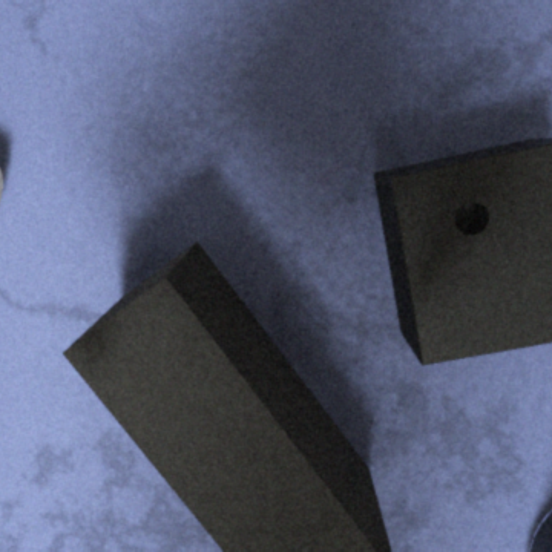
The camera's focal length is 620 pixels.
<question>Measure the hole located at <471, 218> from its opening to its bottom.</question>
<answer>1.4 centimetres.</answer>
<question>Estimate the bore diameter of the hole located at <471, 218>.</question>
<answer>1.1 centimetres.</answer>
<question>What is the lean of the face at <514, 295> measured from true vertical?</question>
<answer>90 degrees.</answer>
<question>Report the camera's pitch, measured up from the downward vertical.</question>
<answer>12 degrees.</answer>
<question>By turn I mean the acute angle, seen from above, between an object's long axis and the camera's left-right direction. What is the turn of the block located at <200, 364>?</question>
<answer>54 degrees.</answer>
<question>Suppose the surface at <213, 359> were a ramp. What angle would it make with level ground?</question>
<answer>1 degree.</answer>
